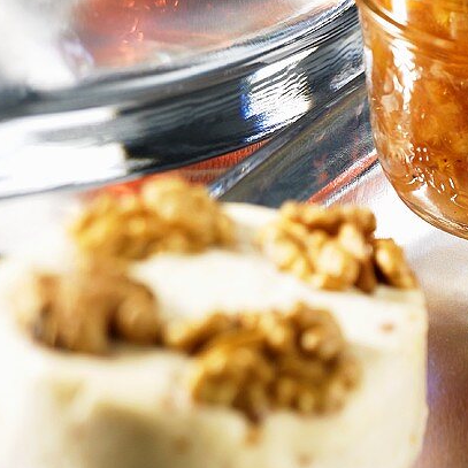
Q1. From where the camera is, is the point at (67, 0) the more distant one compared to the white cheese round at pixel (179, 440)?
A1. yes

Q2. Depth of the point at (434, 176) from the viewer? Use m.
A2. 0.462 m

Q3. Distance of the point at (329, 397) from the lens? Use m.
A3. 0.390 m

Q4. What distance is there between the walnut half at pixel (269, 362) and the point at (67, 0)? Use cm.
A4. 13.3 cm

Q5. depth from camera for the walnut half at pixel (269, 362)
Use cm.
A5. 38.9 cm

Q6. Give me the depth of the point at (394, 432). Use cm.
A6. 40.4 cm

